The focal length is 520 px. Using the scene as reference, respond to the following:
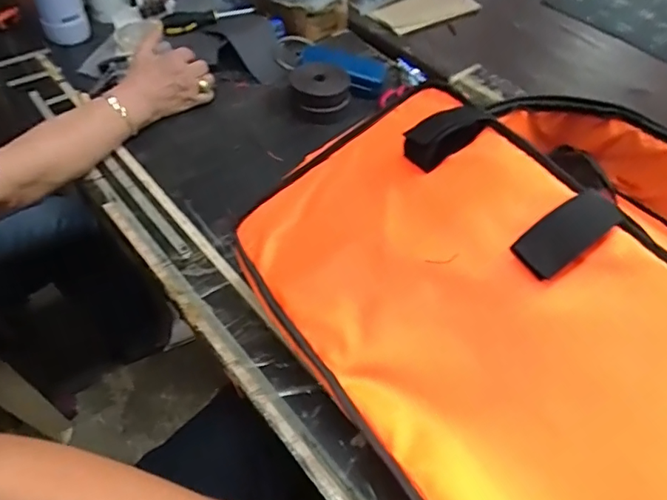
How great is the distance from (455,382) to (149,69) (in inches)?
26.13

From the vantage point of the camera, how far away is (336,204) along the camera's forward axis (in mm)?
523

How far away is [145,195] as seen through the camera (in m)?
0.715

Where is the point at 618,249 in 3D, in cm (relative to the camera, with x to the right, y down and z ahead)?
(22.2, 0.0, 40.6)

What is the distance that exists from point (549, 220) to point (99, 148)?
61.1 cm

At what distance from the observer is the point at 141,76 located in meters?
0.783

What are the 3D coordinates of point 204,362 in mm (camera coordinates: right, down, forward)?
(-345, 299, 1389)

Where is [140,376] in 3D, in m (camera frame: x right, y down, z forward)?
(-0.504, 0.332, 1.360)

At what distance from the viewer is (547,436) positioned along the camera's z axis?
38.3 cm

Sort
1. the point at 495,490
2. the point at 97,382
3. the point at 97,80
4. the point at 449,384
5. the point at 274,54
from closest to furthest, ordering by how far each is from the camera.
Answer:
the point at 495,490, the point at 449,384, the point at 97,80, the point at 274,54, the point at 97,382

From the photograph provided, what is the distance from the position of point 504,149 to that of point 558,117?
0.338 metres

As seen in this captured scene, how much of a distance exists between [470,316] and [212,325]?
30.3 centimetres

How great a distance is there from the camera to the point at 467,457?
387 millimetres

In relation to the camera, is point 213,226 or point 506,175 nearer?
point 506,175

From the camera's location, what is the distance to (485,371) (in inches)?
16.19

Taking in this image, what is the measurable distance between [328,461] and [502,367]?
0.198 metres

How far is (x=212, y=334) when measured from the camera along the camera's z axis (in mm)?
589

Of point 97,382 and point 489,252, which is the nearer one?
point 489,252

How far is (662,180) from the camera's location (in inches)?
27.38

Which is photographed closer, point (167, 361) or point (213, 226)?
point (213, 226)

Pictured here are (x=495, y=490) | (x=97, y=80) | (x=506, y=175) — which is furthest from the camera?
(x=97, y=80)

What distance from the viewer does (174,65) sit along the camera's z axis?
793 millimetres

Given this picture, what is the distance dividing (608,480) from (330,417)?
0.256 meters
